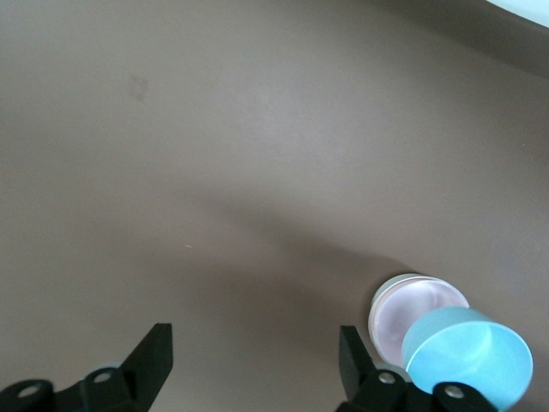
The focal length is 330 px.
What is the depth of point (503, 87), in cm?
39.7
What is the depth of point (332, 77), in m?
0.41
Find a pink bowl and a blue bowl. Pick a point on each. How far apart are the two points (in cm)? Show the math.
Pink bowl: at (416, 307), depth ≈ 42.2 cm
Blue bowl: at (467, 359), depth ≈ 33.2 cm
Offset across the image ≈ 3.0 cm
Depth offset = 42.2 − 33.2 = 9.0 cm
Total distance = √(offset across the image² + depth offset²) = √(3.0² + 9.0²) = 9.5 cm
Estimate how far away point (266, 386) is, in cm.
47.9
